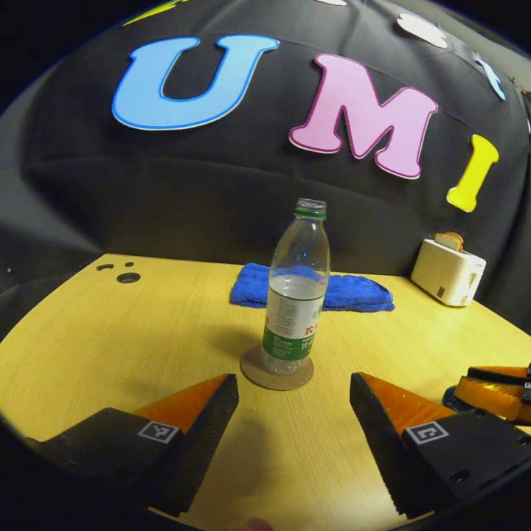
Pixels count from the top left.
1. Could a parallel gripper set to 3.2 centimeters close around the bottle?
Nope
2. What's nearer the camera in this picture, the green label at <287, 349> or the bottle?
bottle
